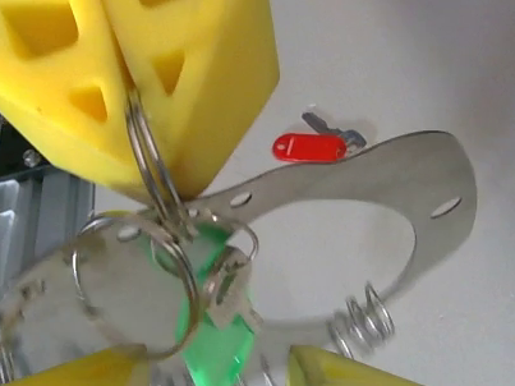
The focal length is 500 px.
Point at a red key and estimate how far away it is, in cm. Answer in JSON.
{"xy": [292, 147], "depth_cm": 33.3}
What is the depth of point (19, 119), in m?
0.076
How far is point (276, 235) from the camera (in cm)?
30.2
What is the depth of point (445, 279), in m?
0.262
